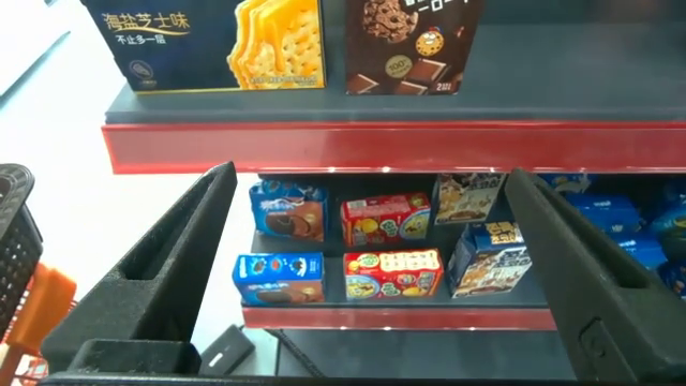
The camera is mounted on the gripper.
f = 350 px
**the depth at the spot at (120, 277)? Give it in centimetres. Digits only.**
7.8

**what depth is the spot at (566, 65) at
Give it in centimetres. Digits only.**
30.3

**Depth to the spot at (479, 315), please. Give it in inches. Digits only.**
23.1

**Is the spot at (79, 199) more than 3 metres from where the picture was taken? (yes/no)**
No.

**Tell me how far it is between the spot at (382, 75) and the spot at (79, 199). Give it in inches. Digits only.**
63.2

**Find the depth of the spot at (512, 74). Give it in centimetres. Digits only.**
29.5

